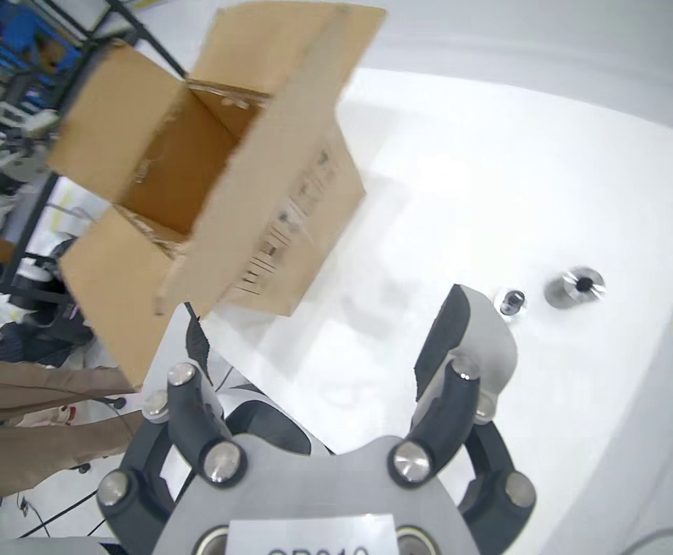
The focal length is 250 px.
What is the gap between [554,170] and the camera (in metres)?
0.315

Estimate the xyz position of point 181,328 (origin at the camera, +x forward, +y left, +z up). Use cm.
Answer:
(9.6, 5.6, -2.0)

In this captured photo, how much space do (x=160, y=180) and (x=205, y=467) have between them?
1.489ft

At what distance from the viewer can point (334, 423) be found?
0.348m

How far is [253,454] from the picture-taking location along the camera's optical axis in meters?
0.060

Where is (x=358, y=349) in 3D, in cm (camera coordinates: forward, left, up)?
(36.1, -4.1, -10.5)

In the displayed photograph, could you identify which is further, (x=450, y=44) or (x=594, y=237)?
(x=450, y=44)

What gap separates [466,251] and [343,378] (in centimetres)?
24.3

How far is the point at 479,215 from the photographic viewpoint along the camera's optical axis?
0.339 metres

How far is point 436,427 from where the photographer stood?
0.211ft

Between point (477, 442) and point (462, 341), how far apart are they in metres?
0.030

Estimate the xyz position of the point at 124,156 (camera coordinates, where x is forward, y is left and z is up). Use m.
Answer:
(0.368, 0.309, 0.182)

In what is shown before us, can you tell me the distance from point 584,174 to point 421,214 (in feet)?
0.695

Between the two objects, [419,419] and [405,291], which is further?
[405,291]

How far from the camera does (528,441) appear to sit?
26.8 cm

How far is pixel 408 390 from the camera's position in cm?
32.6

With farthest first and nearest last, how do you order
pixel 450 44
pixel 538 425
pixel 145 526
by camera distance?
pixel 450 44 → pixel 538 425 → pixel 145 526

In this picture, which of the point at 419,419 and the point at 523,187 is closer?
the point at 419,419

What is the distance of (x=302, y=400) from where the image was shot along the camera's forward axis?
1.215 ft

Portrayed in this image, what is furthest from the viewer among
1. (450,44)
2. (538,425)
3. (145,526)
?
(450,44)

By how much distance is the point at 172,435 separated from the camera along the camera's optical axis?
0.067 meters

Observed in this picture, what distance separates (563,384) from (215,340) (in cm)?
49.7
